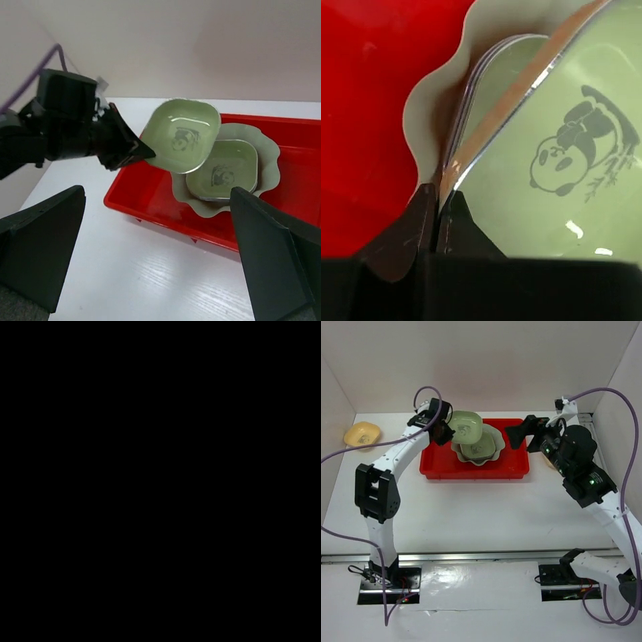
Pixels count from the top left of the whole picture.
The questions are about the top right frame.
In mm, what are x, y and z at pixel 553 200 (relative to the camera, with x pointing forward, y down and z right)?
(186, 19, 35)

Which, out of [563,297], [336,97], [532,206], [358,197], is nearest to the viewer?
[563,297]

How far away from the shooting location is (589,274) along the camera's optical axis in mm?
34

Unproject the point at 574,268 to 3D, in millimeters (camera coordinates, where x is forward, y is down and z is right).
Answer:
(35, 10, 8)

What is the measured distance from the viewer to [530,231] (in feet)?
0.616

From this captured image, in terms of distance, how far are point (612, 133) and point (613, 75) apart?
0.027 metres

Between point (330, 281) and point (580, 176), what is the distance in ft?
0.539

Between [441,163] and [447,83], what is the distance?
5.2 centimetres

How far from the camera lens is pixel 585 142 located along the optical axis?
0.590 ft

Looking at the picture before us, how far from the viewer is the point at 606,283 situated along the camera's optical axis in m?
0.034

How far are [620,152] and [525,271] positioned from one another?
0.167 meters

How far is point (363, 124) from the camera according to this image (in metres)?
0.269

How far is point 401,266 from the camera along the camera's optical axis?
7.2 cm

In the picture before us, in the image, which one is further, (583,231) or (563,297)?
(583,231)

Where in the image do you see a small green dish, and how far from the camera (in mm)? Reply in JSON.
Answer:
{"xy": [611, 131], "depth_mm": 182}

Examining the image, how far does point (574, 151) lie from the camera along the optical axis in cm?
18.0

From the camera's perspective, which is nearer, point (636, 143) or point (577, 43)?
point (577, 43)

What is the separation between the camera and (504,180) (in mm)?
173
